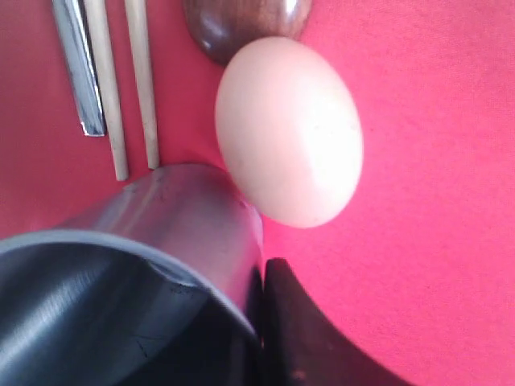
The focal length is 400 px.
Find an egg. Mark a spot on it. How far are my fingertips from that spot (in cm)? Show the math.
Where the fingertips would meet: pixel (260, 288), depth ≈ 12.0 cm
Egg: pixel (290, 137), depth ≈ 10.2 cm
Ahead = object depth - fingertip depth = 10.2 - 12.0 = -1.8 cm
Right of the fingertips ≈ 0.8 cm
Down from the fingertips ≈ -4.4 cm
Straight-line distance = sqrt(ahead^2 + right^2 + down^2) = sqrt((-1.8)^2 + 0.8^2 + (-4.4)^2) = 4.8 cm
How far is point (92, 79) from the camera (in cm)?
14.5
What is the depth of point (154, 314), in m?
0.14
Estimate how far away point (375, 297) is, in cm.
15.8
